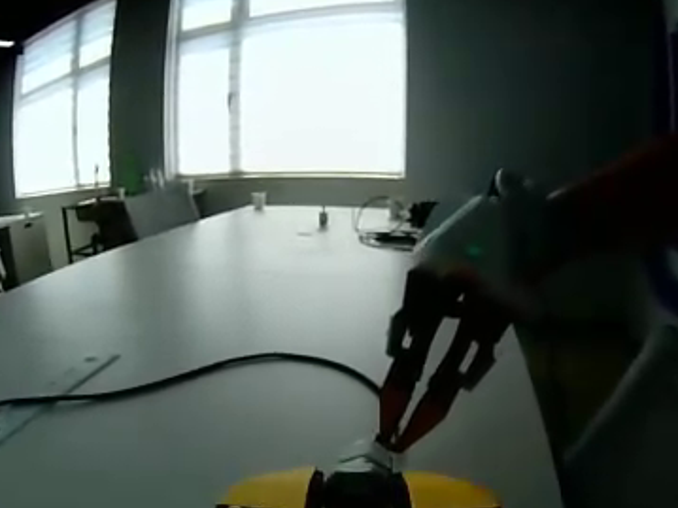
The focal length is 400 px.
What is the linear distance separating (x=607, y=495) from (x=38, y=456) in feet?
1.78

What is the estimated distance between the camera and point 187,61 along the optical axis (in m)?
2.76

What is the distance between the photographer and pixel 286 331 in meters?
0.62

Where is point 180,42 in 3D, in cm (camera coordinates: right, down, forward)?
(-128.3, -173.5, 274.5)

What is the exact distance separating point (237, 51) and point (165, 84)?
2.184ft

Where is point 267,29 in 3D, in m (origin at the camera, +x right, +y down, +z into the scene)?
(-0.517, -1.606, 2.501)

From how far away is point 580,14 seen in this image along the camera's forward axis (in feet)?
5.86

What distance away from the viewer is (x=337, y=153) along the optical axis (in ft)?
8.36

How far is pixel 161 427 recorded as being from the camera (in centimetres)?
37.2

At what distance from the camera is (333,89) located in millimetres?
2460

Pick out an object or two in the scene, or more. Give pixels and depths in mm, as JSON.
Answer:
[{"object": "gland", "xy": [359, 488], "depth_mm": 103}]

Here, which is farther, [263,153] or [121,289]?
[263,153]

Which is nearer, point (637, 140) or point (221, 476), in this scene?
point (221, 476)

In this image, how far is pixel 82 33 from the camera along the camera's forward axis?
3083mm

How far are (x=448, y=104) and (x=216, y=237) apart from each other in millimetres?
1577

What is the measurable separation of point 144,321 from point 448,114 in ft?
6.78

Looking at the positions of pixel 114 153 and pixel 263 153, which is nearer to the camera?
pixel 263 153

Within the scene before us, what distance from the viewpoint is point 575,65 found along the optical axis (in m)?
1.88
